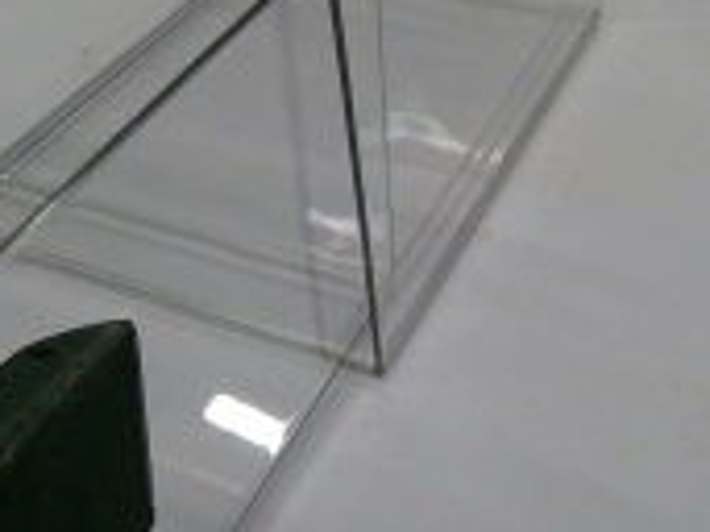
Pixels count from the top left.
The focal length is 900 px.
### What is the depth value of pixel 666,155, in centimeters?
Looks like 27.9 centimeters.

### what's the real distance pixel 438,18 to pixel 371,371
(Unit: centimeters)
8.5 centimeters

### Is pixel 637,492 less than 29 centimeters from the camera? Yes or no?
yes

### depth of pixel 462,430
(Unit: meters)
Roughly 0.209 meters.

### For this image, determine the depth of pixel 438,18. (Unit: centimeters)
Maybe 20.6 centimeters.

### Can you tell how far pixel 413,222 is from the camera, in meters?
About 0.246 meters from the camera.

